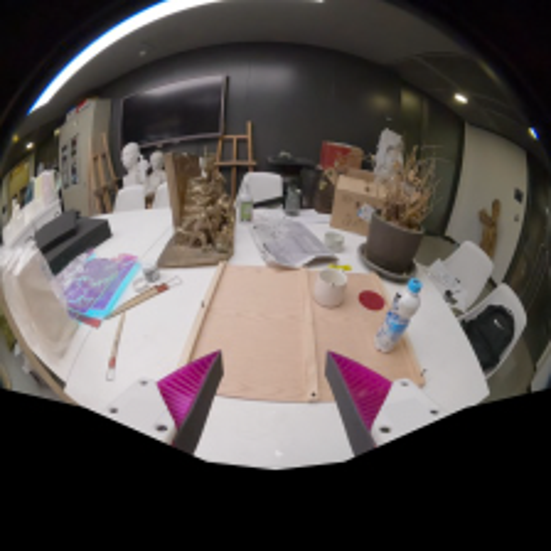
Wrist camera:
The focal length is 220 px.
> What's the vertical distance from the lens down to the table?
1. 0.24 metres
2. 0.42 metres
2
